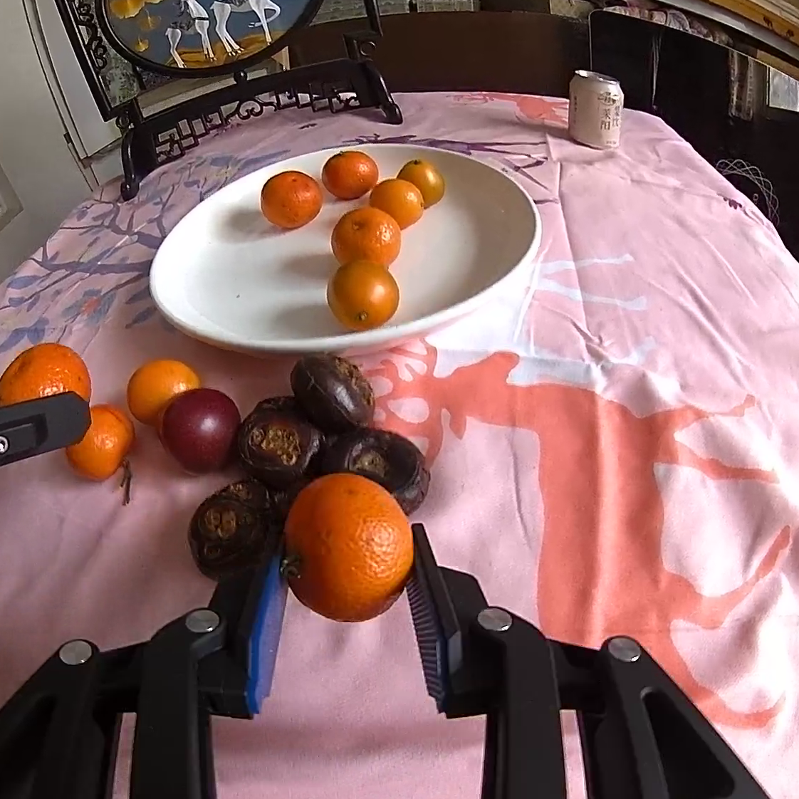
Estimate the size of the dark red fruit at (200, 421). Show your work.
Real span ≈ 3.7 cm
Opposite edges: (190, 471), (207, 388)
Span in pixels = √((207 − 190)² + (471 − 388)²) = 85 px
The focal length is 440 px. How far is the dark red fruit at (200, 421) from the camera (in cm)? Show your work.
Distance from the camera = focal length × real span ÷ span in pixels = 440 × 3.7 ÷ 85 = 19.2 cm
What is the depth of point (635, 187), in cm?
29.1
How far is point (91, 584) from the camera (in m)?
0.172
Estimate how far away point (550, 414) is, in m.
0.186
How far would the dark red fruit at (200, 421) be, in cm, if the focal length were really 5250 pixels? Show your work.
Distance from the camera = focal length × real span ÷ span in pixels = 5250 × 3.7 ÷ 85 = 228.5 cm
